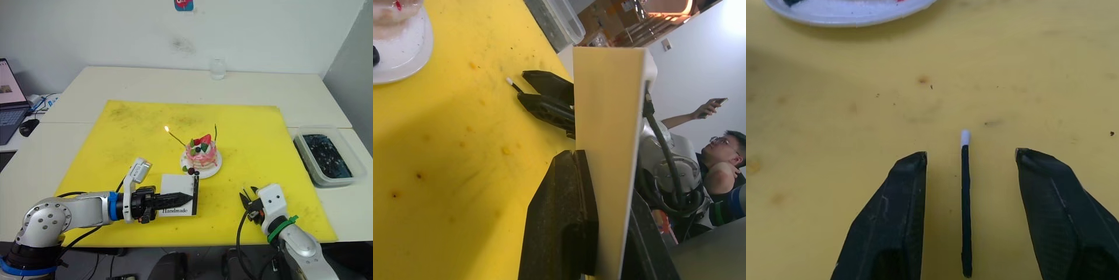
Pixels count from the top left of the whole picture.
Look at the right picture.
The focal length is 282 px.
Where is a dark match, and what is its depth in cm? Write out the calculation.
Pixel: (964, 203)
Endpoints: (966, 130), (967, 277)
Span in pixels = √((967 - 966)² + (277 - 130)²) = 147 px
Physical span ≈ 5.6 cm
Depth = focal length × physical span / span in pixels = 282 × 5.6 / 147 = 10.7 cm
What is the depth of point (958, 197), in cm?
10.1
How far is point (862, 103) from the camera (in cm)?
12.8
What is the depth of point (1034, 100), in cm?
13.1
